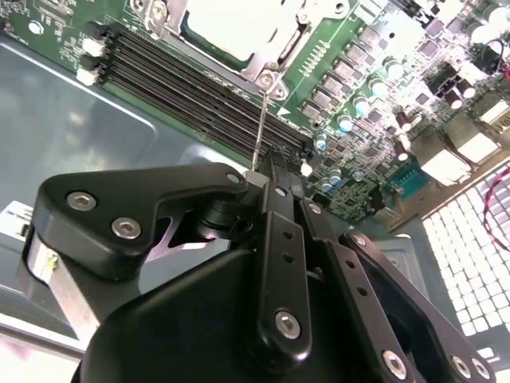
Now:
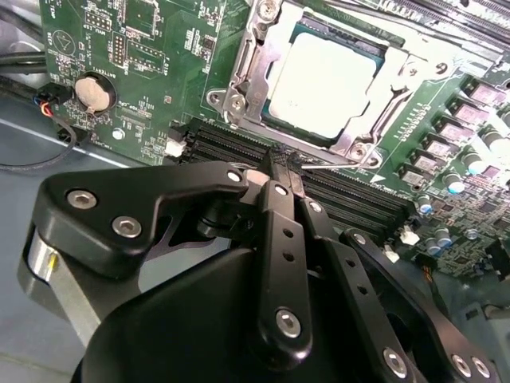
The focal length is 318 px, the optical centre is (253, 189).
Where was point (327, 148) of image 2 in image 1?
[239, 71]
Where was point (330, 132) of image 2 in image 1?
[241, 55]
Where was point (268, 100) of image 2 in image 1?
[187, 12]
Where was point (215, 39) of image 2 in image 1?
out of view
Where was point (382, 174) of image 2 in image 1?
[287, 107]
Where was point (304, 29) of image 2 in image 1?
out of view
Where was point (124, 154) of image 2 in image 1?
[41, 52]
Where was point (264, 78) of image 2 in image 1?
out of view
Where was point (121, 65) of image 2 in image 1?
out of view
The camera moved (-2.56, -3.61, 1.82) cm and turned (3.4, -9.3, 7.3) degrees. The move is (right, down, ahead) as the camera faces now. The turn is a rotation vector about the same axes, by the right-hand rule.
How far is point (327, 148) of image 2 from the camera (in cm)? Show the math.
In image 1: (239, 71)
Lens distortion: small
Corrected for the turn = (239, 71) rotated by (-3.4, 9.3, -7.3) degrees = (277, 91)
Disparity in y = 91 - 148 = -57 px
Pixels from centre = 91 - 189 = -98 px
Depth = (focal length * move down - pixels from centre * move ahead) / disparity = (318 * (-3.61) - (-98) * 1.82) / (-57) = (-1147.98 - (-178.36)) / (-57) = -969.62 / (-57) = 17.0 cm
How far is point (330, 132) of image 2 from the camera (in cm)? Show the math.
In image 1: (241, 55)
Lens distortion: small
Corrected for the turn = (241, 55) rotated by (-3.4, 9.3, -7.3) degrees = (277, 76)
Disparity in y = 76 - 132 = -56 px
Pixels from centre = 76 - 189 = -113 px
Depth = (focal length * move down - pixels from centre * move ahead) / disparity = (318 * (-3.61) - (-113) * 1.82) / (-56) = (-1147.98 - (-205.66)) / (-56) = -942.32 / (-56) = 16.8 cm
